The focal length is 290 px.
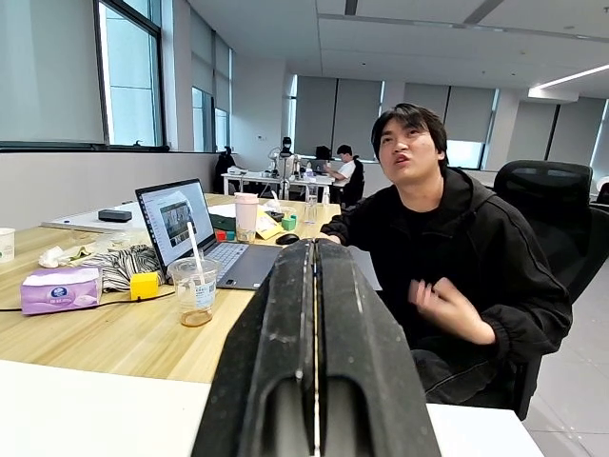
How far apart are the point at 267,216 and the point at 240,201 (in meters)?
0.222

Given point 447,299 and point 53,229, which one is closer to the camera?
point 447,299

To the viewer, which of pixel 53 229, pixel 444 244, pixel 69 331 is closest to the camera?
pixel 69 331

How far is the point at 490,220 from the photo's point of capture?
69.0 centimetres

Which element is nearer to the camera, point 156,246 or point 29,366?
point 29,366

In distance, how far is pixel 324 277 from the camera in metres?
0.070

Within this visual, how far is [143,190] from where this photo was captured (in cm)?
70.1

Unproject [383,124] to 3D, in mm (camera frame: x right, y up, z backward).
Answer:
(192, 301, -762)

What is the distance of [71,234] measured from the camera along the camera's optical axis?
3.443ft

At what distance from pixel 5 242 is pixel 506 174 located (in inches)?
60.49

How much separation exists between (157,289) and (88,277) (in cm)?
13.3

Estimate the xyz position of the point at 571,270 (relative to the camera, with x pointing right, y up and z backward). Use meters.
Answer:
(0.738, -0.091, -0.813)

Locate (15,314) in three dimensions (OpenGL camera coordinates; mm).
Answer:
(-583, -151, -565)

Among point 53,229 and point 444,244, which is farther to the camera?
point 53,229

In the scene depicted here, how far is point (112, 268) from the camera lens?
0.698m

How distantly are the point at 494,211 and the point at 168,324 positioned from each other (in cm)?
76.9

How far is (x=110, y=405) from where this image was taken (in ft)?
1.231

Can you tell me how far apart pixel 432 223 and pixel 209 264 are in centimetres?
56.0

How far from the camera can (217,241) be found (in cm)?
107.6

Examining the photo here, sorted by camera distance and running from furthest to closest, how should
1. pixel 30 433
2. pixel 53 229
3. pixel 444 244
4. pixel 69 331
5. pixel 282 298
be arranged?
pixel 53 229, pixel 444 244, pixel 69 331, pixel 30 433, pixel 282 298

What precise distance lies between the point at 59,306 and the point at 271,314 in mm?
719

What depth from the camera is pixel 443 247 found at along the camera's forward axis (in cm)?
73.8

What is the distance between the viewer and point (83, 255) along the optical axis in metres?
0.849
